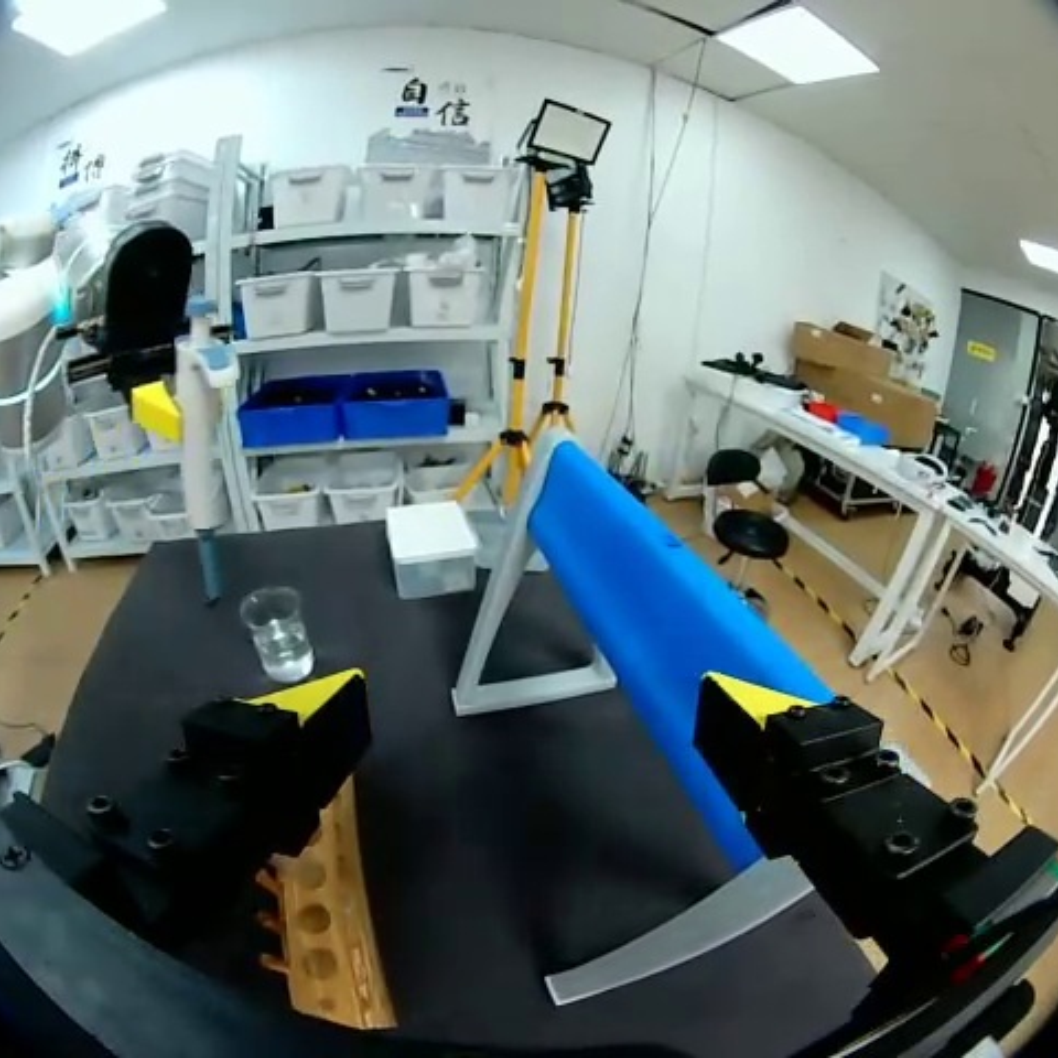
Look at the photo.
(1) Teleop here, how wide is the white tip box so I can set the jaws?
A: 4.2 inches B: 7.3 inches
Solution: A
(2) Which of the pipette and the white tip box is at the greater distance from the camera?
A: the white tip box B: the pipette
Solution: A
